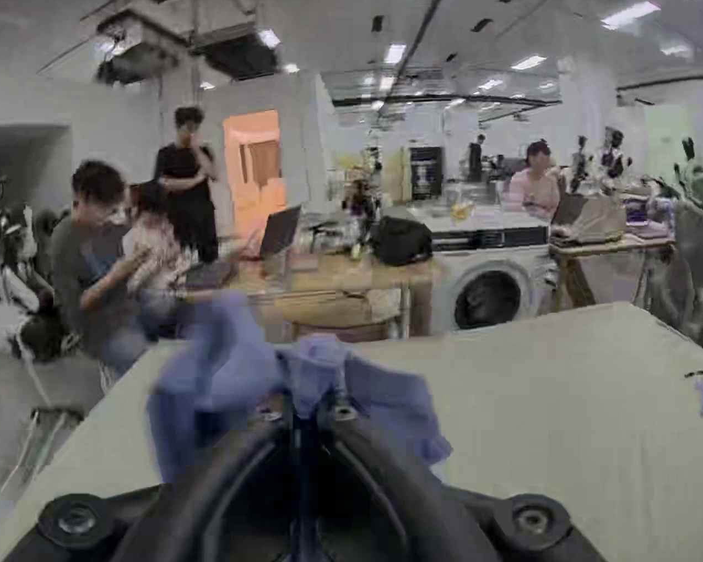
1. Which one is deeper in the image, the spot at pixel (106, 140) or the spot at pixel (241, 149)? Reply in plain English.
Ranking the spot at pixel (241, 149) and the spot at pixel (106, 140) by depth, the farther comes out as the spot at pixel (241, 149).
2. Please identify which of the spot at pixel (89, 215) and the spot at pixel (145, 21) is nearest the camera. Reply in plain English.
Of the spot at pixel (89, 215) and the spot at pixel (145, 21), the one in front from the camera's view is the spot at pixel (89, 215).
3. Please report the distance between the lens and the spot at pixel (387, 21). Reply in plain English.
The spot at pixel (387, 21) sits 6.28 m from the camera.
